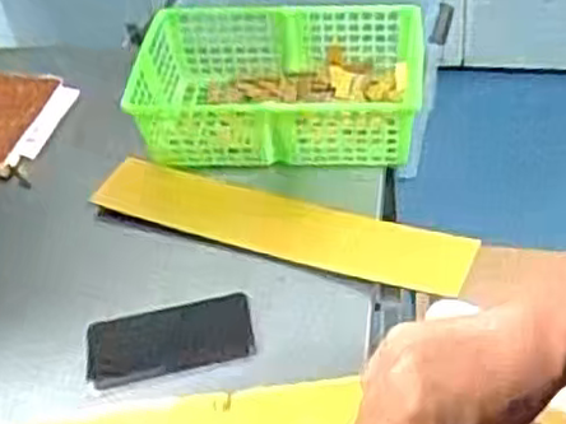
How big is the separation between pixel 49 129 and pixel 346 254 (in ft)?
1.43

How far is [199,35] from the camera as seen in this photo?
1.09 m

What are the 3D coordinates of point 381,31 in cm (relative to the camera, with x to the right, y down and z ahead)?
(12.2, -22.4, 105.1)

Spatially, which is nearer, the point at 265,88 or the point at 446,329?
the point at 446,329

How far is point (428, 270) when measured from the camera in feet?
2.82

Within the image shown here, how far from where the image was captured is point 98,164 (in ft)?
3.43

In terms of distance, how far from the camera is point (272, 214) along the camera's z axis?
91.1 centimetres

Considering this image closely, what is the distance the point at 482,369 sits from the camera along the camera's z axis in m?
0.42

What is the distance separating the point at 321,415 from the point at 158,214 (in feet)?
1.03

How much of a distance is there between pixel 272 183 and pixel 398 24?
251 mm

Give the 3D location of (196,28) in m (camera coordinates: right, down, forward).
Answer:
(-0.107, -0.229, 1.080)

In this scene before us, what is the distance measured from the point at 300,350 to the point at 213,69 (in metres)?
0.45

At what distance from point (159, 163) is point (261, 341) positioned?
0.28 m

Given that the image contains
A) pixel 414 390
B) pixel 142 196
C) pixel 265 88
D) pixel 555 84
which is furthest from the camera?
pixel 555 84

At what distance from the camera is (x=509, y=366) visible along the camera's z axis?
41.7 centimetres

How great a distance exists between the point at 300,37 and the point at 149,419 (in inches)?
20.63

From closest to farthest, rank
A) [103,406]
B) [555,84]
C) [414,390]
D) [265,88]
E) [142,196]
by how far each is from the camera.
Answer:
[414,390]
[103,406]
[142,196]
[265,88]
[555,84]

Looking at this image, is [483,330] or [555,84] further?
[555,84]

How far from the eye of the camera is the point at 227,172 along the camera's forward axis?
3.285 ft

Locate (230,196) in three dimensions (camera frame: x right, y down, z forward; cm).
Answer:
(-5.8, -1.7, 94.8)

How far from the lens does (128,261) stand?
93.6cm

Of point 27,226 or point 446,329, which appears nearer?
point 446,329

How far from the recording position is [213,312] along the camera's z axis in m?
0.85
